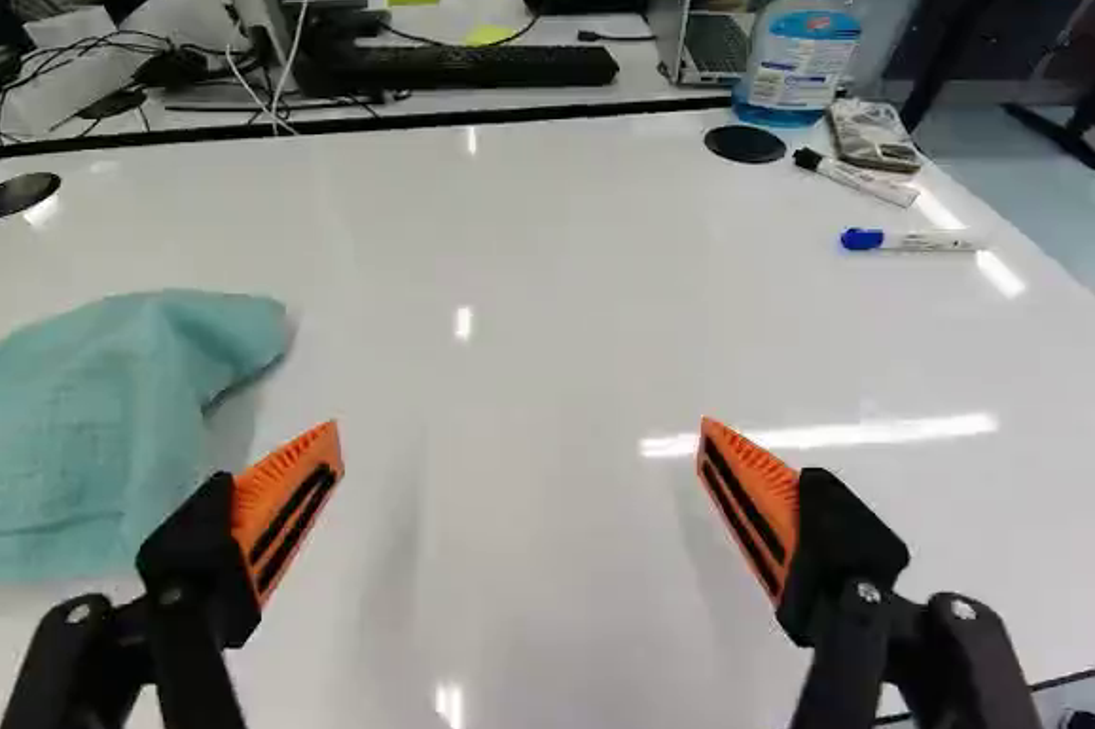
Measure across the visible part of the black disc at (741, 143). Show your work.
Actual size ≈ 8.8 cm
Edges: (705, 143), (783, 143)
Apparent size = 783 − 705 = 78 px
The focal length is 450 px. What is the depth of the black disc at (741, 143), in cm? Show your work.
Depth = focal length × actual size ÷ apparent size = 450 × 8.8 ÷ 78 = 50.8 cm
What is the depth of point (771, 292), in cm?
35.3
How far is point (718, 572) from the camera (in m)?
0.223
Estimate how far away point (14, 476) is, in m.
0.224
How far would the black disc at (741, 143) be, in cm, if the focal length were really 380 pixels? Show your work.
Depth = focal length × actual size ÷ apparent size = 380 × 8.8 ÷ 78 = 42.9 cm
